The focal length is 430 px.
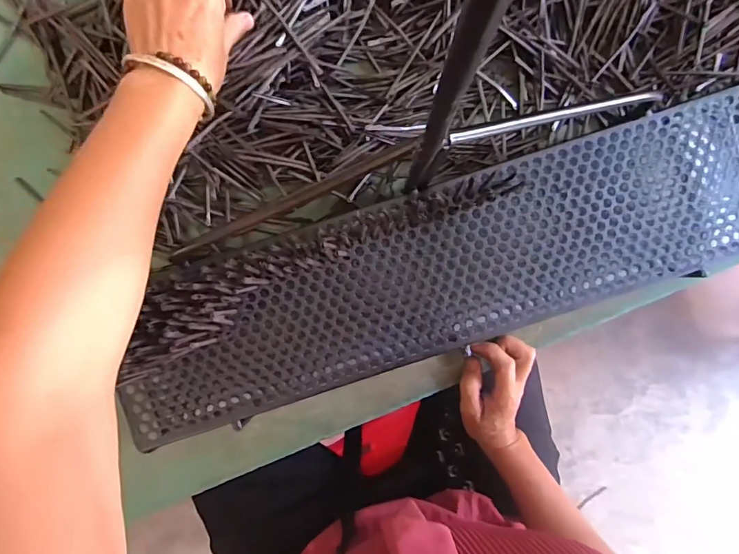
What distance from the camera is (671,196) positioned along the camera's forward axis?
362mm

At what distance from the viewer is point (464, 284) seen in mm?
370

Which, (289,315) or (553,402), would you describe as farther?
(553,402)

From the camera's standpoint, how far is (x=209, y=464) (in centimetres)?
46.7

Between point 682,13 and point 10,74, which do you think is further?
point 10,74

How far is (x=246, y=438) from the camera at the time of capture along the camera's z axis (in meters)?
0.47

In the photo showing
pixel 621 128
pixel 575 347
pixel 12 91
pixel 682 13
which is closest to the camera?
pixel 621 128

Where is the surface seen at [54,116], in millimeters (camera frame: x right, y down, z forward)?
(-311, -159, 453)

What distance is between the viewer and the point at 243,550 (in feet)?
1.81

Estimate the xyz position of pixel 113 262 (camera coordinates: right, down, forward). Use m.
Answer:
(-0.151, -0.009, 0.267)

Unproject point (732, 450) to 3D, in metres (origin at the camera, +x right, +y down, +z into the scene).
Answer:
(1.055, 0.504, 1.198)

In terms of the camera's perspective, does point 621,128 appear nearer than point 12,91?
Yes

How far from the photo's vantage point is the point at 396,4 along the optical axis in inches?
16.03

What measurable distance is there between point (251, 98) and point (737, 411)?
144.5 centimetres

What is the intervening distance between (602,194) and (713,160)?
10.7 centimetres

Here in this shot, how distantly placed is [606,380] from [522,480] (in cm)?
77.5

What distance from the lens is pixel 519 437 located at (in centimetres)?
48.0

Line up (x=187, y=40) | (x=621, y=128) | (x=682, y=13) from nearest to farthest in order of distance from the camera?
(x=187, y=40) → (x=621, y=128) → (x=682, y=13)

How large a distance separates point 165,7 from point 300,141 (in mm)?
147

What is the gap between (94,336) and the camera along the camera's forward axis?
25.2 centimetres

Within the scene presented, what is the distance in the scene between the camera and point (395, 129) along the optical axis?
0.42m

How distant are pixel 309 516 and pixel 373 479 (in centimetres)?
9.5

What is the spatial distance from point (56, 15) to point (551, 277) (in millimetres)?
530
